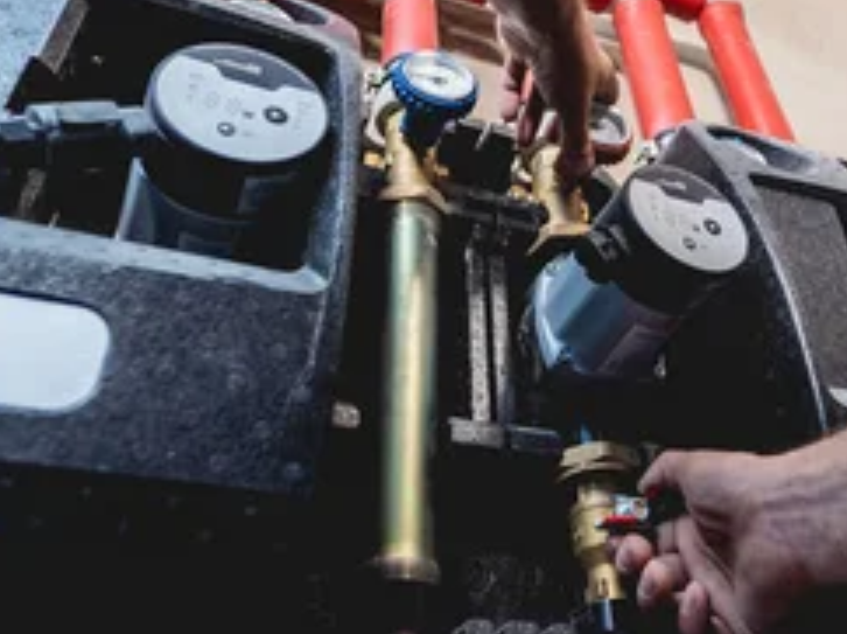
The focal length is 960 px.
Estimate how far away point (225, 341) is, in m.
0.39
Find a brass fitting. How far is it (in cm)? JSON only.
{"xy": [407, 366], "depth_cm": 50.0}
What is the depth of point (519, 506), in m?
0.54
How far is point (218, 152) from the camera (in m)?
0.40
